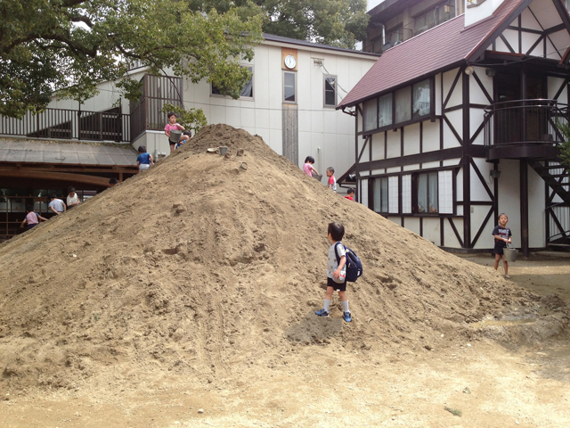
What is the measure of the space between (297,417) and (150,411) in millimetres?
1175

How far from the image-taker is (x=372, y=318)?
5.71 m

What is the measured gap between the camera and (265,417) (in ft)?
12.1

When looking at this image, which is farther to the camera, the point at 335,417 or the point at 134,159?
the point at 134,159

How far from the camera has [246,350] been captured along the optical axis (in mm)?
4859

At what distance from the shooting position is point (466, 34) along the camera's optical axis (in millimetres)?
14508

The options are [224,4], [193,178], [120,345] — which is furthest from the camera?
[224,4]

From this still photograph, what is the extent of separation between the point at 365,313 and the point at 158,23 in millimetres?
10918

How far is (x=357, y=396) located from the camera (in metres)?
4.11

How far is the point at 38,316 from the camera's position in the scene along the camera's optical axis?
5316 millimetres

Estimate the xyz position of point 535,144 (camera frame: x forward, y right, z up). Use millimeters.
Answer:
(12188, 6478, 1783)

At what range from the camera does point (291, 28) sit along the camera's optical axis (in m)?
25.7

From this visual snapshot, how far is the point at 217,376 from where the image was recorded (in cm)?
444

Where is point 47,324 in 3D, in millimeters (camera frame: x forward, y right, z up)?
(5160, -2596, -1203)

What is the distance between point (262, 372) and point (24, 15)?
7249 mm

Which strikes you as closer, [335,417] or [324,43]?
[335,417]

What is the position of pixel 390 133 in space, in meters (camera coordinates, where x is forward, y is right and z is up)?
(16.20, 3.63, 2.77)

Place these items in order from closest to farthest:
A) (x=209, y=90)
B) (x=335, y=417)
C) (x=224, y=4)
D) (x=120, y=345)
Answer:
1. (x=335, y=417)
2. (x=120, y=345)
3. (x=209, y=90)
4. (x=224, y=4)

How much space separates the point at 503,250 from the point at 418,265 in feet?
8.85

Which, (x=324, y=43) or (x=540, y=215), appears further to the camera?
(x=324, y=43)

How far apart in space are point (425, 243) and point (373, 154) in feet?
29.5

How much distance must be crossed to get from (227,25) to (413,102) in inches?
259

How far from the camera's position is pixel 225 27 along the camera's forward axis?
15.5 metres
